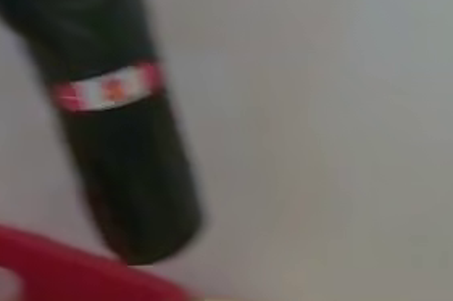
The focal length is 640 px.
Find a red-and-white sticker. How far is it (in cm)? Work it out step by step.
Pixel: (134, 82)
Edges: (58, 104), (161, 76)
Apparent size = sqrt((161 - 58)^2 + (104 - 76)^2) = 107 px
Physical size: about 3.6 cm
Distance = focal length * physical size / apparent size = 640 * 3.6 / 107 = 21.5 cm
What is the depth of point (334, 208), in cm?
37.6
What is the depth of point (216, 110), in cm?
37.5
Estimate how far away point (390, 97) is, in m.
0.334
